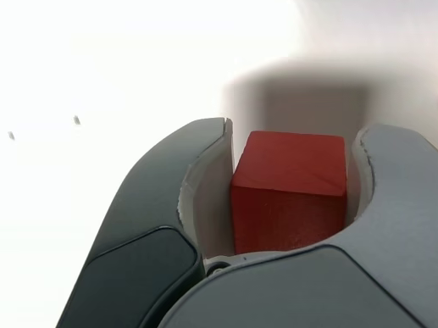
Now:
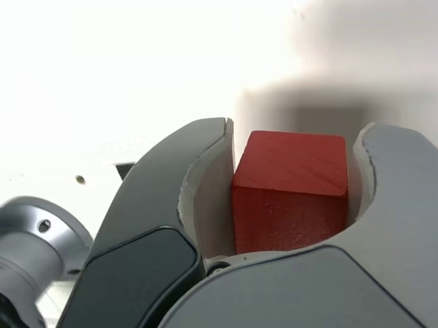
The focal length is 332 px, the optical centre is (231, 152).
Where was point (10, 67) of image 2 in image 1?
hidden
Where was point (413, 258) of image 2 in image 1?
on the gripper
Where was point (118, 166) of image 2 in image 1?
out of view
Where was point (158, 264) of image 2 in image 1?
on the gripper
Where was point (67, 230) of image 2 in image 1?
out of view
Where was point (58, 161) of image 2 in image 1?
out of view
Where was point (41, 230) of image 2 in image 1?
out of view
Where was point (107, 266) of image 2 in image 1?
on the gripper
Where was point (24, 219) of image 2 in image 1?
out of view
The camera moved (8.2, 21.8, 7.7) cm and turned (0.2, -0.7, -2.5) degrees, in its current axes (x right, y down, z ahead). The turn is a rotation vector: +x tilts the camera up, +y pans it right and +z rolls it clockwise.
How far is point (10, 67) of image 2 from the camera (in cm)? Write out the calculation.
Same point in image 1: hidden, so can't triangulate
Estimated depth ≈ 24.5 cm
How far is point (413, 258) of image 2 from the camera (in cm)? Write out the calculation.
Same point in image 1: it moves with the camera, so can't triangulate
Estimated depth ≈ 5.8 cm
